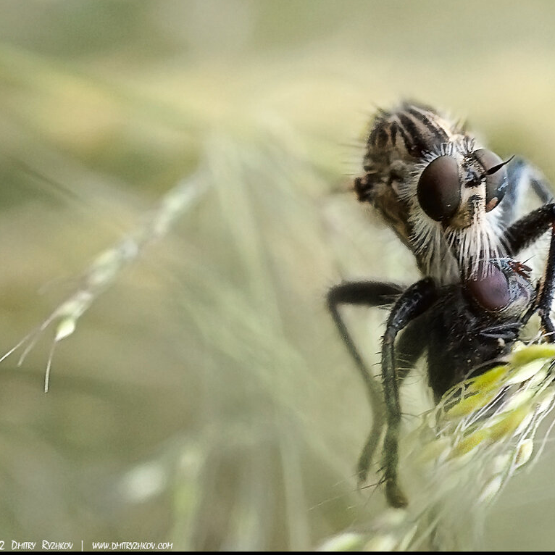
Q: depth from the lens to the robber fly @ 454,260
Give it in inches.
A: Estimated at 1.4in.
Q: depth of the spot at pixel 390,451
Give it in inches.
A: Estimated at 1.3in.
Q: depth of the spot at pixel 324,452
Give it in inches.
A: Estimated at 1.6in.
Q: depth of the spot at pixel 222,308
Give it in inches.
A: Estimated at 1.8in.
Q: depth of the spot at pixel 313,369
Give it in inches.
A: Estimated at 1.8in.
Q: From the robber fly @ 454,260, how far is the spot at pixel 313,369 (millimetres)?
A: roughly 12mm
